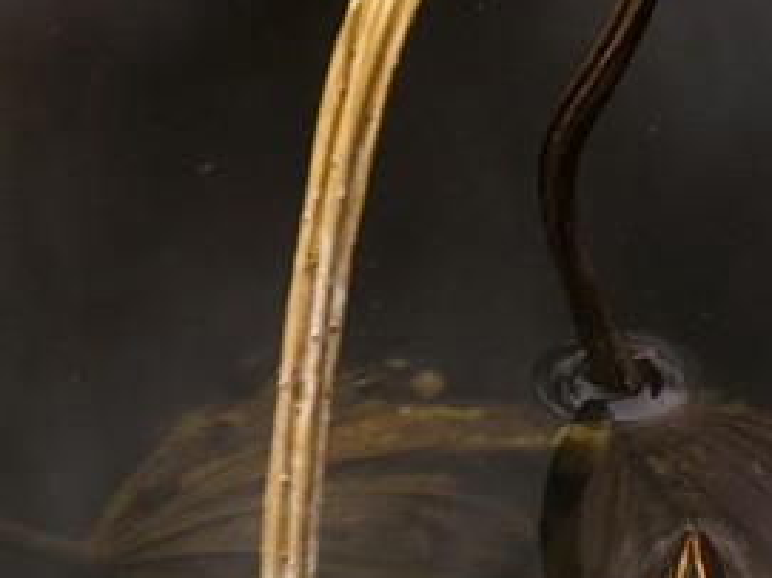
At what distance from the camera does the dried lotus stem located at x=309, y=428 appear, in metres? 0.637 metres.
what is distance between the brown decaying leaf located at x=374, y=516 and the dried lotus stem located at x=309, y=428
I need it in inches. 10.0 inches.
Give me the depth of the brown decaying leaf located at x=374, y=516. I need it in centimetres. 89.0 centimetres.
